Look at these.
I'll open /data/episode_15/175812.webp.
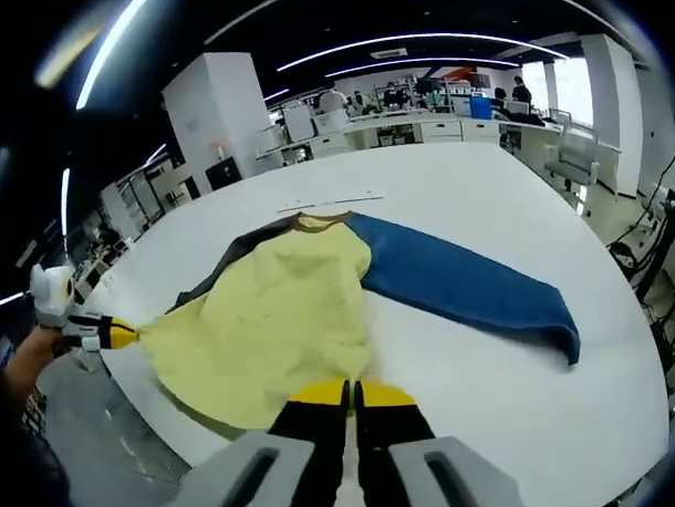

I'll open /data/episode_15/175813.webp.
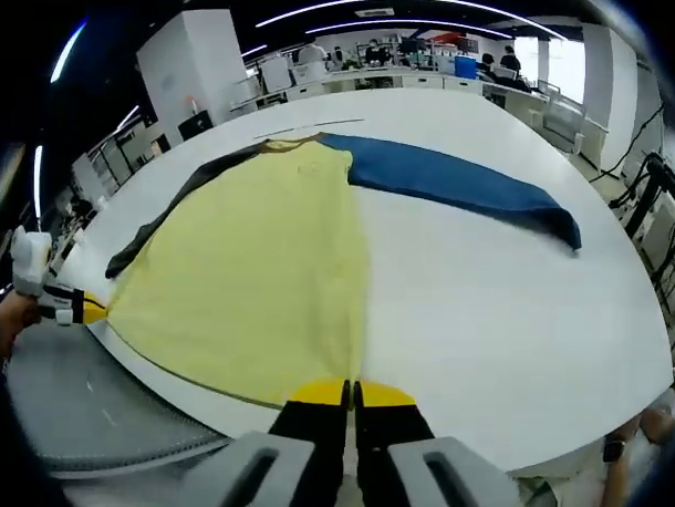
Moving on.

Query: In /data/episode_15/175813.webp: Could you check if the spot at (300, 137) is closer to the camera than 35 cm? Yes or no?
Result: no
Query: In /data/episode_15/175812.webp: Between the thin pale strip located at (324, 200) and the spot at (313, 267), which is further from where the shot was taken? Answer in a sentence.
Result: I'd go with the thin pale strip located at (324, 200).
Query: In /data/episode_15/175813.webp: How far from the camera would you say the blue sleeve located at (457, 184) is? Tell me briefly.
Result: Depth: 23.3 cm.
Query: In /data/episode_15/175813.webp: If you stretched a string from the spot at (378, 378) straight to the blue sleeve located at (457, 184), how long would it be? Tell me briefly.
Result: 22.0 cm
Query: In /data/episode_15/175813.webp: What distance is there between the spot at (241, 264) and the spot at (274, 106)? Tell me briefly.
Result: About 97.3 cm, straight-line.
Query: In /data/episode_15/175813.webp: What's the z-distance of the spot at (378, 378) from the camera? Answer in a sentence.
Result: The spot at (378, 378) sits about 12.2 cm away.
